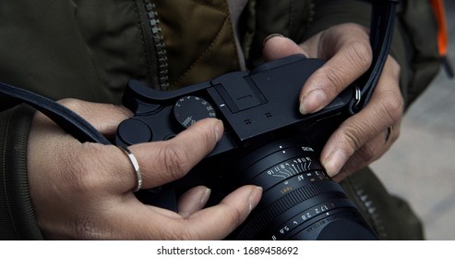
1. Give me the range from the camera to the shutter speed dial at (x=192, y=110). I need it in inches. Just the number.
19.4
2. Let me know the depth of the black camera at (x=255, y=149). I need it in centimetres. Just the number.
49.6
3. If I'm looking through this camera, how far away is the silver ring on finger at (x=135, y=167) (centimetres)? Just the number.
45.6
